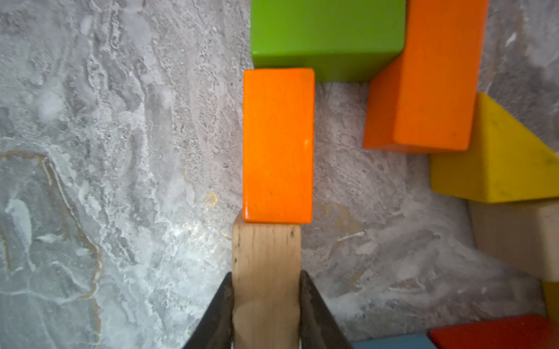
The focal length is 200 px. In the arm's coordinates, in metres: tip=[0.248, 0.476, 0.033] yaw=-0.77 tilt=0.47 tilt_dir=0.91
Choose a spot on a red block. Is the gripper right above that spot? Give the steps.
Red block: pixel (490, 332)
Going straight down, the gripper lands at: (269, 283)
Error right in the image: about 0.113 m
Error up in the image: about -0.026 m
Image right, in the arm's axes = (cos(yaw), sin(yaw)) = (cos(-0.77), sin(-0.77)) = (0.718, -0.696)
Image up, in the arm's axes = (-sin(yaw), cos(yaw)) = (0.696, 0.718)
Move = error right * image right + error up * image up = 0.113 * (0.718, -0.696) + (-0.026) * (0.696, 0.718) = (0.063, -0.097) m
New position = tip + move = (0.248, 0.476) + (0.063, -0.097) = (0.311, 0.379) m
Length of the move = sqrt(0.063^2 + (-0.097)^2) = 0.116 m
Lined up (within 0.02 m)? 0.116 >= 0.02, so no
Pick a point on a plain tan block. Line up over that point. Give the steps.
Plain tan block: pixel (265, 260)
Going straight down, the gripper lands at: (269, 283)
Error right in the image: about 0.000 m
Error up in the image: about 0.016 m
Image right, in the arm's axes = (cos(yaw), sin(yaw)) = (cos(-0.77), sin(-0.77)) = (0.718, -0.696)
Image up, in the arm's axes = (-sin(yaw), cos(yaw)) = (0.696, 0.718)
Move = error right * image right + error up * image up = 0.000 * (0.718, -0.696) + 0.016 * (0.696, 0.718) = (0.011, 0.011) m
New position = tip + move = (0.248, 0.476) + (0.011, 0.011) = (0.259, 0.487) m
Length of the move = sqrt(0.011^2 + 0.011^2) = 0.016 m
Lined up before the move (within 0.02 m)? 0.016 < 0.02, so yes
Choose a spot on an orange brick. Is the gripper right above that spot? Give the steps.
Orange brick: pixel (277, 145)
Going straight down, the gripper lands at: (269, 283)
Error right in the image: about 0.004 m
Error up in the image: about 0.061 m
Image right, in the arm's axes = (cos(yaw), sin(yaw)) = (cos(-0.77), sin(-0.77)) = (0.718, -0.696)
Image up, in the arm's axes = (-sin(yaw), cos(yaw)) = (0.696, 0.718)
Move = error right * image right + error up * image up = 0.004 * (0.718, -0.696) + 0.061 * (0.696, 0.718) = (0.045, 0.041) m
New position = tip + move = (0.248, 0.476) + (0.045, 0.041) = (0.293, 0.517) m
Length of the move = sqrt(0.045^2 + 0.041^2) = 0.061 m
Lined up (within 0.02 m)? 0.061 >= 0.02, so no
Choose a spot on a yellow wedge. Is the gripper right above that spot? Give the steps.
Yellow wedge: pixel (499, 157)
Going straight down, the gripper lands at: (269, 283)
Error right in the image: about 0.089 m
Error up in the image: about 0.056 m
Image right, in the arm's axes = (cos(yaw), sin(yaw)) = (cos(-0.77), sin(-0.77)) = (0.718, -0.696)
Image up, in the arm's axes = (-sin(yaw), cos(yaw)) = (0.696, 0.718)
Move = error right * image right + error up * image up = 0.089 * (0.718, -0.696) + 0.056 * (0.696, 0.718) = (0.103, -0.022) m
New position = tip + move = (0.248, 0.476) + (0.103, -0.022) = (0.351, 0.454) m
Length of the move = sqrt(0.103^2 + (-0.022)^2) = 0.105 m
Lined up (within 0.02 m)? 0.105 >= 0.02, so no
